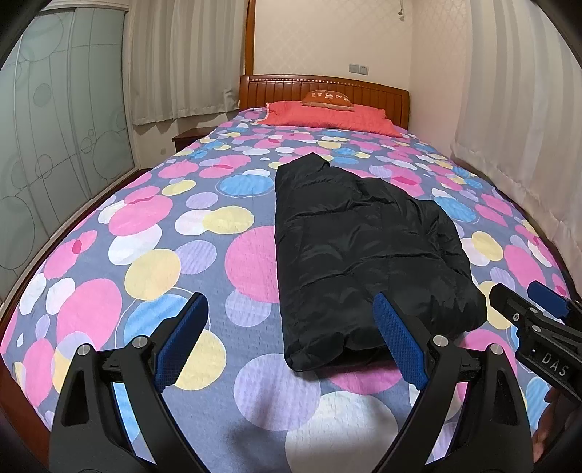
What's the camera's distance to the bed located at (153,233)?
Looks like 365 mm.
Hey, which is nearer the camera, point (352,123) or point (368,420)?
Should be point (368,420).
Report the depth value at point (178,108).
Estimated at 1545 mm.
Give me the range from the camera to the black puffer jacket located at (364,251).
The camera is 217 mm from the black puffer jacket located at (364,251).
